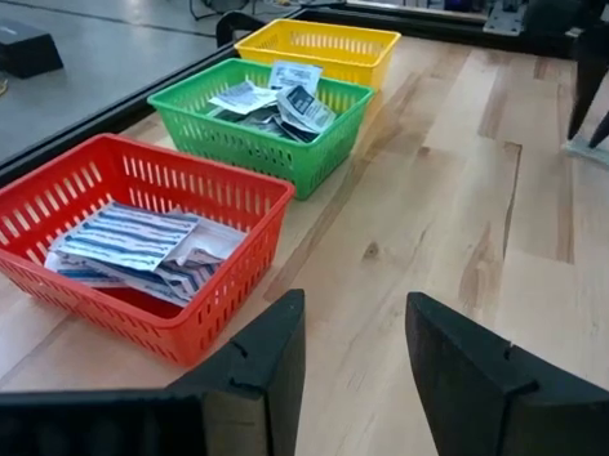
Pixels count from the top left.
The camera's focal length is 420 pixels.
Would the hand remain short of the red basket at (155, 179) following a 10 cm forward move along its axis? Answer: yes
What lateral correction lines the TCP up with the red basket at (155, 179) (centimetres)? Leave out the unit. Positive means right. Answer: -12.3
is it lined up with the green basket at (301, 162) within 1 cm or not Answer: no
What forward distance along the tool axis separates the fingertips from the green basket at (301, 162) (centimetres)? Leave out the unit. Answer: 20.6
